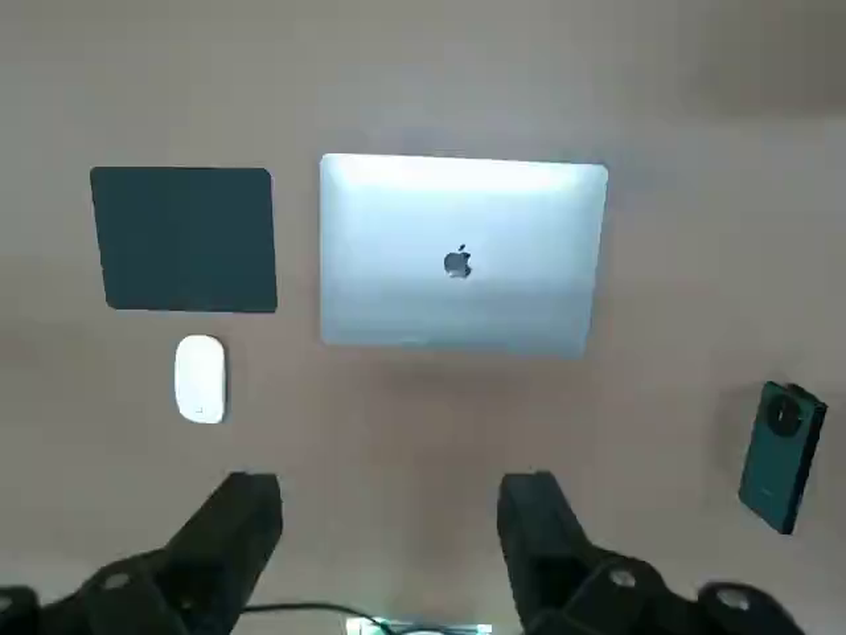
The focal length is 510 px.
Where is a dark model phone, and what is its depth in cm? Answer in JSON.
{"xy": [780, 457], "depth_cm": 56.5}
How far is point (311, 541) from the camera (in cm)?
67.1
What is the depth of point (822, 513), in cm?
62.7
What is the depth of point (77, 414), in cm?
64.4
